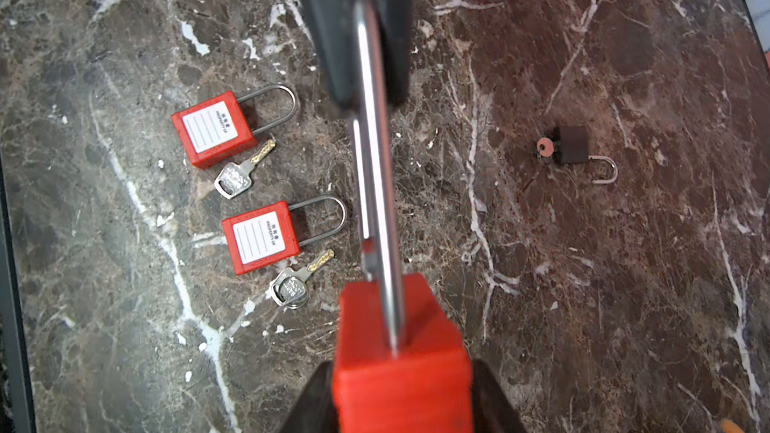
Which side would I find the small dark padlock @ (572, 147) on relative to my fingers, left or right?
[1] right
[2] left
1

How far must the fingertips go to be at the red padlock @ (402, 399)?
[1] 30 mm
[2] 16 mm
1

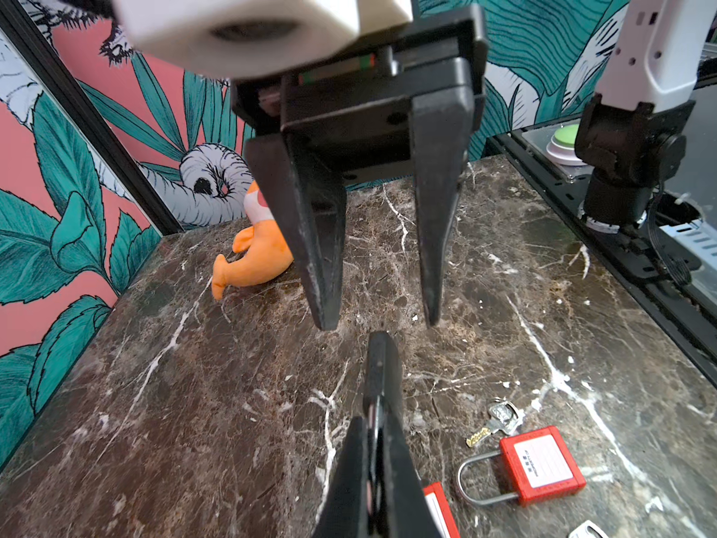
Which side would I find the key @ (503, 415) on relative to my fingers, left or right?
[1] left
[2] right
2

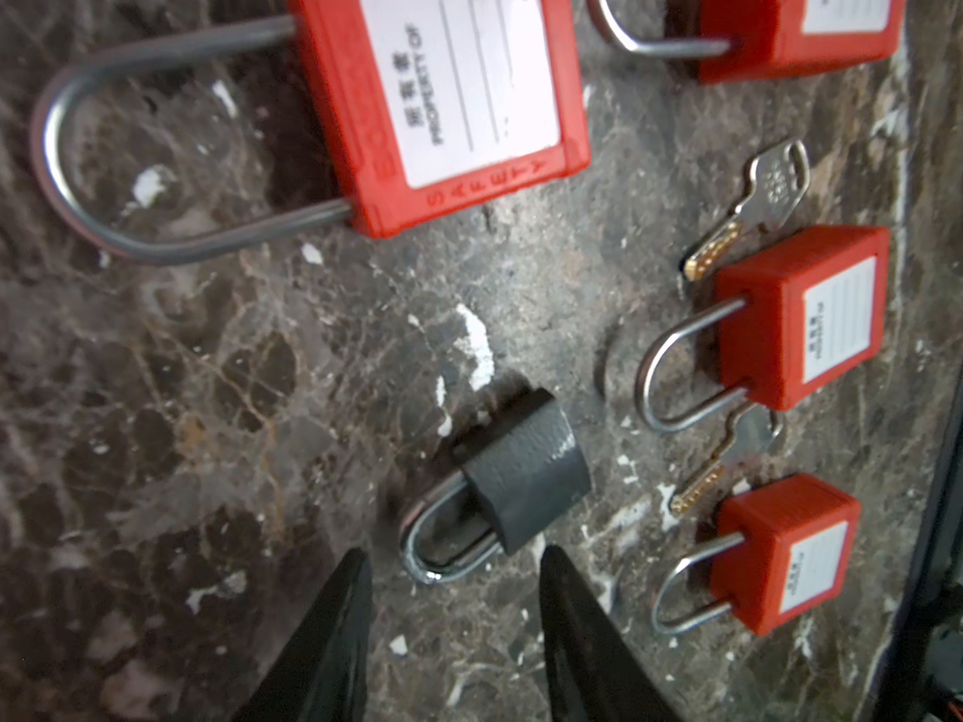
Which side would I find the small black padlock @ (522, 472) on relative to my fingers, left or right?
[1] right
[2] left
1

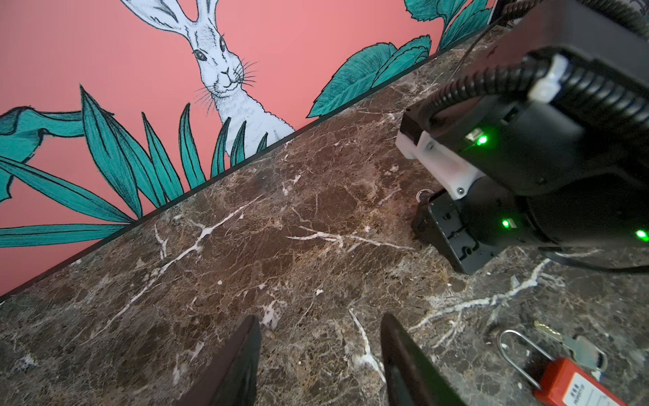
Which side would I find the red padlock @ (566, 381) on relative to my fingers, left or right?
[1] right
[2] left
1

